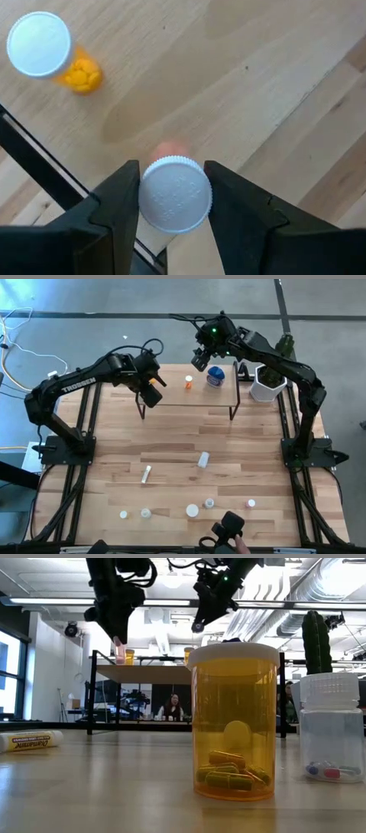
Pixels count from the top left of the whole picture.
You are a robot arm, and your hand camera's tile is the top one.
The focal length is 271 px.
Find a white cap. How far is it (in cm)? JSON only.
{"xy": [173, 193], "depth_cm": 9.2}
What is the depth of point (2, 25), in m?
0.169
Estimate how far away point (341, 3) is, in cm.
15.4
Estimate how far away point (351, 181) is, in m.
0.295
